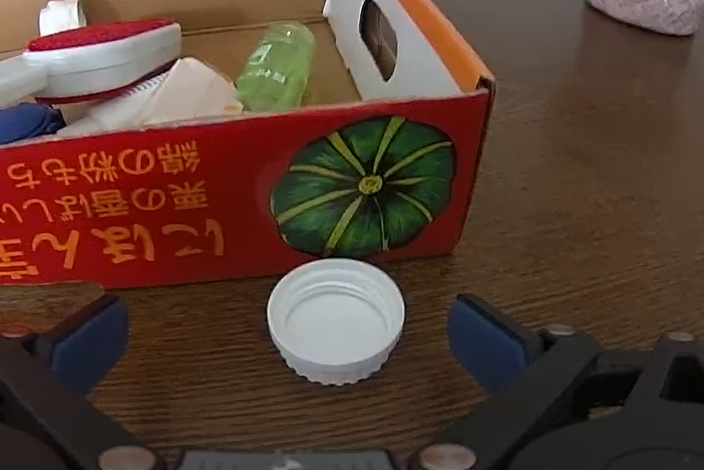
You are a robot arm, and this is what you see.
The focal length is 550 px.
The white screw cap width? The white screw cap has a width of 1.6 inches.
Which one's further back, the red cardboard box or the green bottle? Between the green bottle and the red cardboard box, the one that lies farther from the camera is the green bottle.
